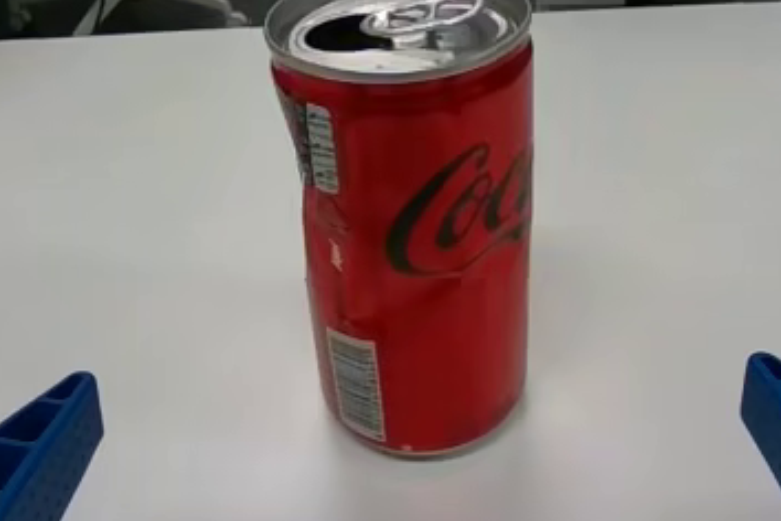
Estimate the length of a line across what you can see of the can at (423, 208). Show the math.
True size ≈ 4.7 cm
Edge pixels: (303, 208), (530, 208)
Size in the image = 530 − 303 = 227 px
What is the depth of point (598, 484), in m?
0.194
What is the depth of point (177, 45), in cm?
40.7
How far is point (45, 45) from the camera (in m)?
0.414
